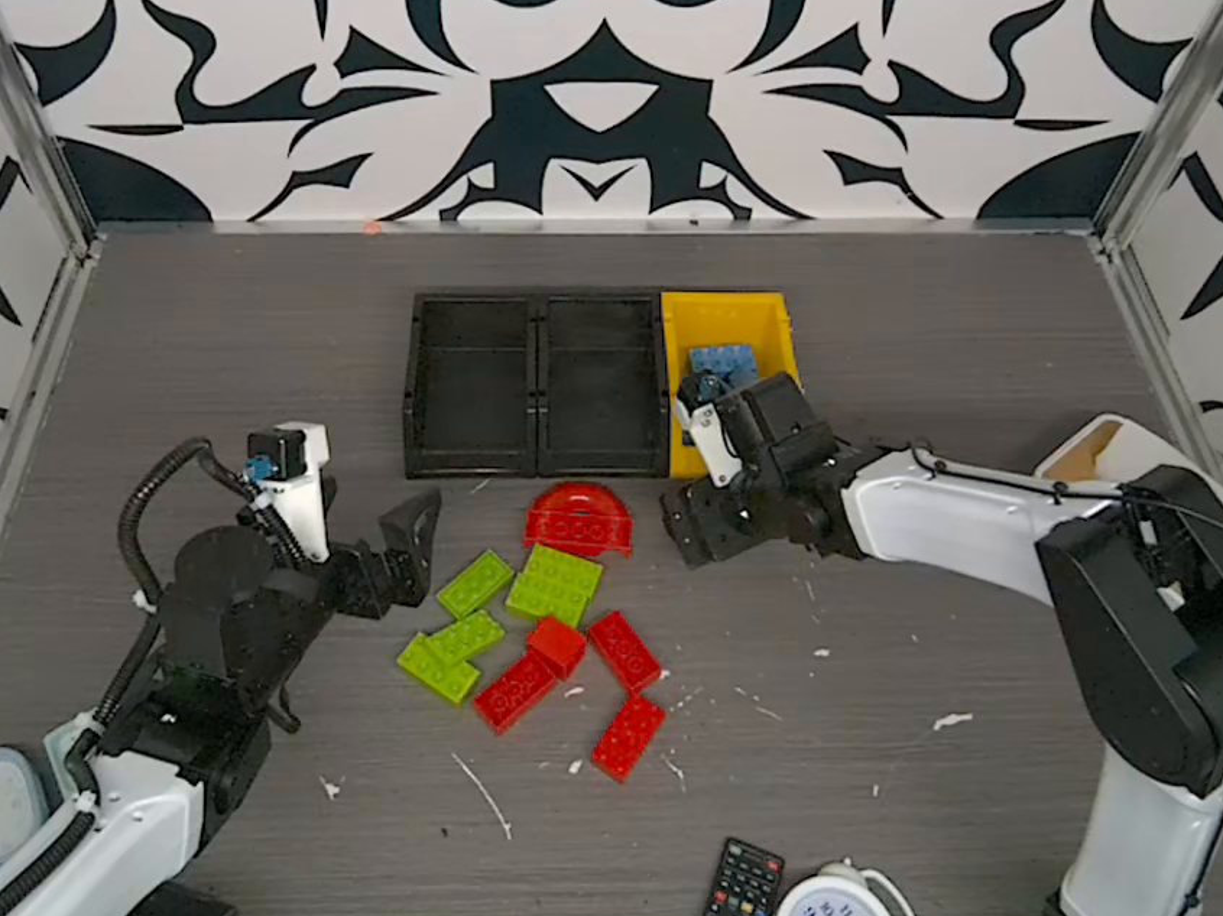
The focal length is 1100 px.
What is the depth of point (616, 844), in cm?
82.8
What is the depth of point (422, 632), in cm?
91.2
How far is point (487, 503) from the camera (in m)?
1.016
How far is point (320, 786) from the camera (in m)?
0.857
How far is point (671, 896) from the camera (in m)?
0.805
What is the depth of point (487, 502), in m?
1.017
